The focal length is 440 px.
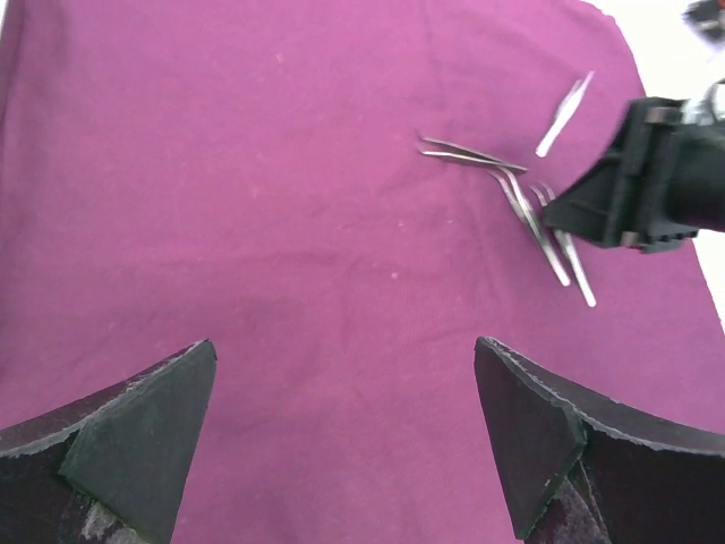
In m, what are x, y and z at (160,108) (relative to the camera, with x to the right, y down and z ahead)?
(-0.125, -0.100, 0.261)

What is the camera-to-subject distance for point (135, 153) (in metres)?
0.247

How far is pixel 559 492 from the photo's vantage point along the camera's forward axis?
0.288ft

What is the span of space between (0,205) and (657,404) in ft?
1.603

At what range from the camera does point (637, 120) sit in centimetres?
28.4

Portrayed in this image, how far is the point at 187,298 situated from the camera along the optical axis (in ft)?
0.781

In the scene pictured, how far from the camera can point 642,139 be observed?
0.927 feet

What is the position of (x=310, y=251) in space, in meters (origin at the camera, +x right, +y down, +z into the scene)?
(-0.037, -0.015, 0.279)

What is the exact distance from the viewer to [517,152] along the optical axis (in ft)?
1.299

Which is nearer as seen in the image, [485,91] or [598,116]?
[485,91]

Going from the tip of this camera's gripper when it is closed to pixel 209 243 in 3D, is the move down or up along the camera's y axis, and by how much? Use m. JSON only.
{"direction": "up", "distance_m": 0.043}

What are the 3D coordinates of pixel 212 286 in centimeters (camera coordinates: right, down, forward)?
(-8.8, 0.6, 24.6)

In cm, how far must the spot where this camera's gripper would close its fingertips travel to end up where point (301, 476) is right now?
12.7

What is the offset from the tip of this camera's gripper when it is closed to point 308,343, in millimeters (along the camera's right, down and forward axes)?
(-28, 16, 113)

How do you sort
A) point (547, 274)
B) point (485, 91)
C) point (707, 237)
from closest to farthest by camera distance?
1. point (547, 274)
2. point (485, 91)
3. point (707, 237)

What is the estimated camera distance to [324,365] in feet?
0.860

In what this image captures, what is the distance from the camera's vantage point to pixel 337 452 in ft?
0.823

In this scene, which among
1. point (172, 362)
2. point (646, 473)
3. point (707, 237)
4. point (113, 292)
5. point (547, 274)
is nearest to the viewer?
point (646, 473)

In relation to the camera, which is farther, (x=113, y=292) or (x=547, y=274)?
(x=547, y=274)

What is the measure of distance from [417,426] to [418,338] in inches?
2.22

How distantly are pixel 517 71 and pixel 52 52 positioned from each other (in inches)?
14.93

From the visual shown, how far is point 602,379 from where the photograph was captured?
363mm

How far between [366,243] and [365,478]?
0.480 ft

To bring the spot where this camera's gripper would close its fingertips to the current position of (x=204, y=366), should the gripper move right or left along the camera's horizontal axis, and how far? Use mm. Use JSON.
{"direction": "left", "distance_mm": 44}

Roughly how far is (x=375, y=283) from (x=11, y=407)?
7.78 inches

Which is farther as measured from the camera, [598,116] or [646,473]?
[598,116]

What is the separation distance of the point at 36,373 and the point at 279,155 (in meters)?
0.177
